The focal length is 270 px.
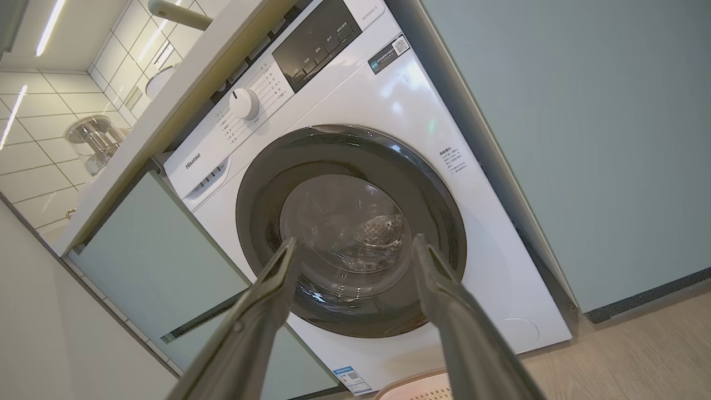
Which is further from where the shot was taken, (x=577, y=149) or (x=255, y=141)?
(x=255, y=141)

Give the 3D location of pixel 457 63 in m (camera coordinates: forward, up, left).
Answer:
(0.427, 0.220, -0.165)

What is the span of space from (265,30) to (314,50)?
0.10 m

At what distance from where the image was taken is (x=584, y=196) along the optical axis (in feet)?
1.53

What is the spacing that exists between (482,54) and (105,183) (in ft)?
2.77

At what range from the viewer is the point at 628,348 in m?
0.52

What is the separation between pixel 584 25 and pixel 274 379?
3.679ft

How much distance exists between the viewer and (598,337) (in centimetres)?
57.3

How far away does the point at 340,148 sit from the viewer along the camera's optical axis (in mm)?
480

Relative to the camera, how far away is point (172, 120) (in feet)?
1.77

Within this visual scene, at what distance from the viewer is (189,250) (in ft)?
2.28

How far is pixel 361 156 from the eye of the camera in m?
0.48

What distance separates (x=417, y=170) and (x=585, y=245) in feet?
1.17

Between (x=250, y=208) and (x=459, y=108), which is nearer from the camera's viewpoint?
(x=459, y=108)

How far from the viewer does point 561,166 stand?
0.45 metres

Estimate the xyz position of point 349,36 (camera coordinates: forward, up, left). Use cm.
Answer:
(43.8, 26.9, 0.7)

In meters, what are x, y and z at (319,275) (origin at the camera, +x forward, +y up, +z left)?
(0.658, -0.180, 0.083)

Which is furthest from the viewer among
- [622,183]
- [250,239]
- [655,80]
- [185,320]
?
[185,320]

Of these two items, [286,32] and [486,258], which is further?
[486,258]

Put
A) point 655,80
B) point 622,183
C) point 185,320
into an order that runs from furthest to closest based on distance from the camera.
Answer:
point 185,320, point 622,183, point 655,80

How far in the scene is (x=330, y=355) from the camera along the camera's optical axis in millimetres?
752

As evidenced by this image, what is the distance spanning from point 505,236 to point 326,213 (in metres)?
0.36

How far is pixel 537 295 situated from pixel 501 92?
0.41m
